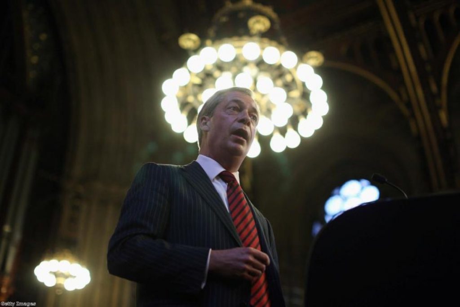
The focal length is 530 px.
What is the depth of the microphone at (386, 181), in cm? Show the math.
Edge pixels: (371, 176), (408, 195)
Physical span across the line of sight ~ 14.9 cm
Apparent span = sqrt((408 - 371)**2 + (195 - 176)**2) = 42 px
Depth = focal length * physical span / apparent span = 530 * 14.9 / 42 = 188.0 cm
